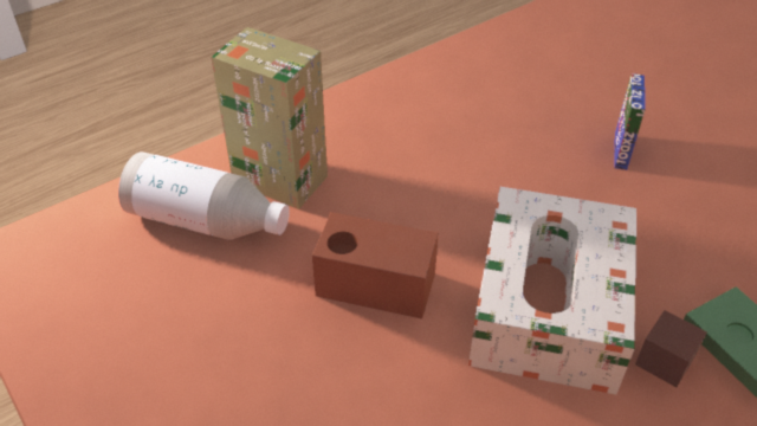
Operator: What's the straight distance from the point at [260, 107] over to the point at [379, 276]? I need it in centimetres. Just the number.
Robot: 19.7
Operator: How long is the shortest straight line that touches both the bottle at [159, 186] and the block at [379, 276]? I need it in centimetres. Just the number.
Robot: 5.0
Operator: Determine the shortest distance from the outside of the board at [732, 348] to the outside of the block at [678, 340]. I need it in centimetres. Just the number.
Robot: 1.6
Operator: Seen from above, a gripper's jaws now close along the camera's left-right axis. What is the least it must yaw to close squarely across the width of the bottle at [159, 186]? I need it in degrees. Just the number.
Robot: 71
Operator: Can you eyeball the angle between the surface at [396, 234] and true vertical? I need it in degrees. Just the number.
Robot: 90
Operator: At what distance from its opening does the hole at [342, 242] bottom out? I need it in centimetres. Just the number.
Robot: 1.7
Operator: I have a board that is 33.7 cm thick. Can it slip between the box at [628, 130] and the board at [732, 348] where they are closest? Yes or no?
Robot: No
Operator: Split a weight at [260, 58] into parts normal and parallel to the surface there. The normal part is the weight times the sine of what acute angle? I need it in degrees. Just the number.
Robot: 90
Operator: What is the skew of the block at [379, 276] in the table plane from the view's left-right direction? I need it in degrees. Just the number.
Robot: 15
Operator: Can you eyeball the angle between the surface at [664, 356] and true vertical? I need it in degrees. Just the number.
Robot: 1
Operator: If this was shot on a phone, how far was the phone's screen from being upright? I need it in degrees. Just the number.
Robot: 45
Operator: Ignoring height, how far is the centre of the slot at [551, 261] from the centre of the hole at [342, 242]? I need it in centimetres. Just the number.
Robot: 18.4
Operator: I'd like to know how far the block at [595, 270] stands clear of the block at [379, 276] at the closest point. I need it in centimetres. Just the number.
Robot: 4.7
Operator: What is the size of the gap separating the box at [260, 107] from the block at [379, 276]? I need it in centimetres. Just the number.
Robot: 7.0
